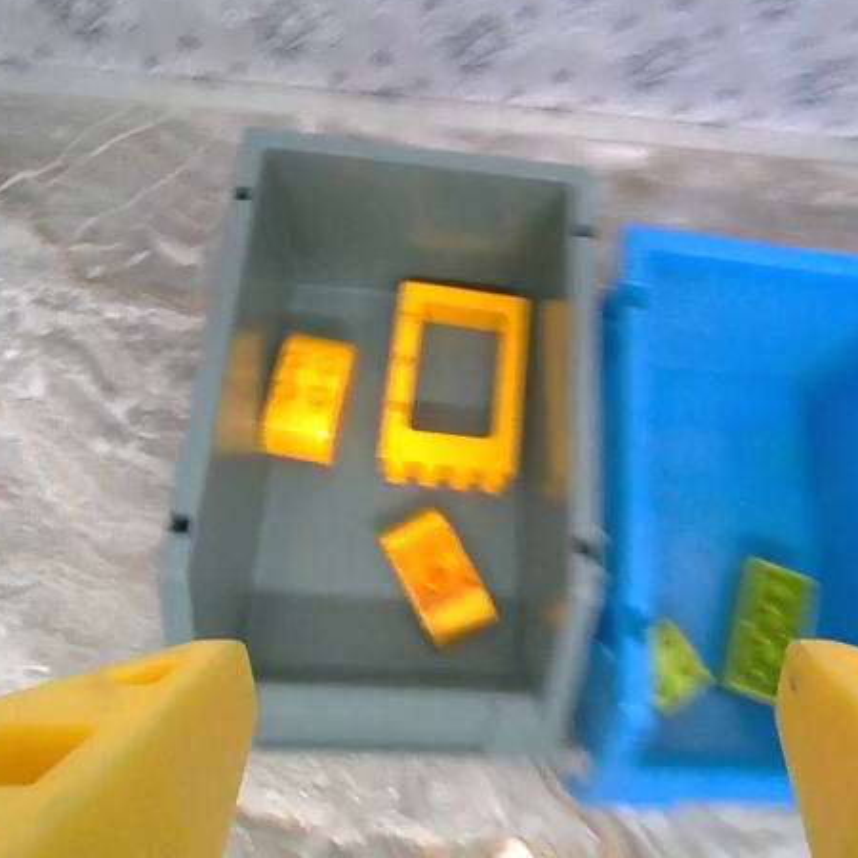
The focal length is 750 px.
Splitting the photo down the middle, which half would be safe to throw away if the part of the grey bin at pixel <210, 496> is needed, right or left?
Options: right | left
right
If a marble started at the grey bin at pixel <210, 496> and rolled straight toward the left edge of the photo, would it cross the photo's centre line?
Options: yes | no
no
